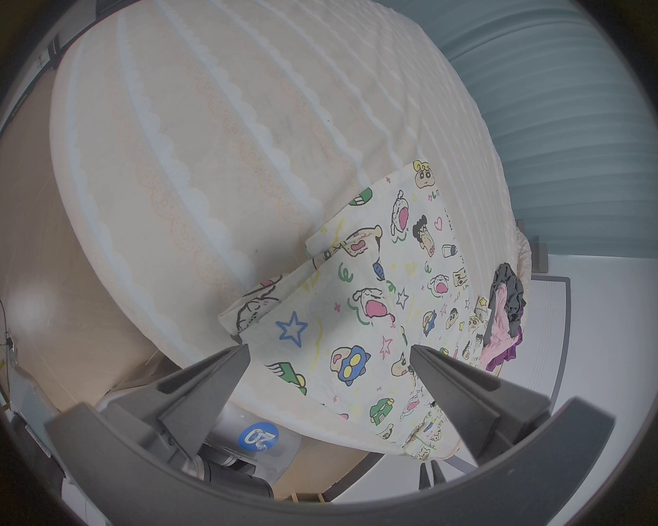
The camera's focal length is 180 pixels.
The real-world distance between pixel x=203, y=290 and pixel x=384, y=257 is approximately seven inches.
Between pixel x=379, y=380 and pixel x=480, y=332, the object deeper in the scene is pixel x=480, y=332.
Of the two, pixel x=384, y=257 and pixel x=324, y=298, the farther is pixel x=384, y=257.
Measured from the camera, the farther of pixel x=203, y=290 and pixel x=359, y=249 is pixel x=359, y=249.
